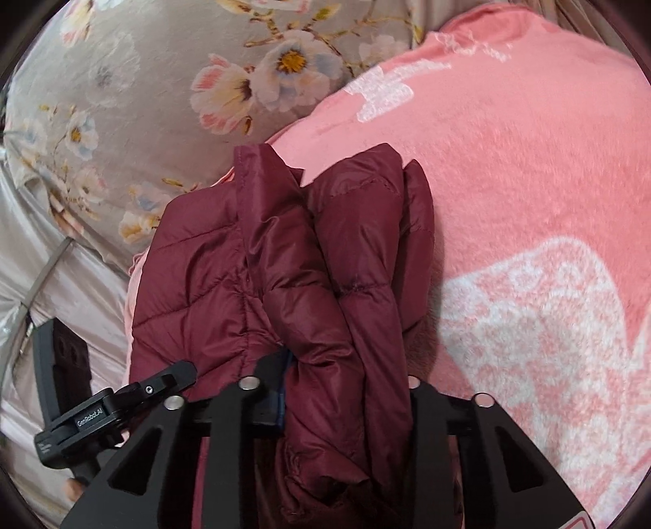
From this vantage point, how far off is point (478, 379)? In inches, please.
The camera is 3.8 in from point (478, 379).
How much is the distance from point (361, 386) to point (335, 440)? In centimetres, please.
Straight line: 2.0 cm.
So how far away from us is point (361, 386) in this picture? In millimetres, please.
About 76 mm.
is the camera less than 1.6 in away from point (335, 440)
no
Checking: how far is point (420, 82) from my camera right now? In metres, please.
It's 0.303 m away.
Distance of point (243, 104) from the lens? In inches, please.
Estimated at 18.6 in.
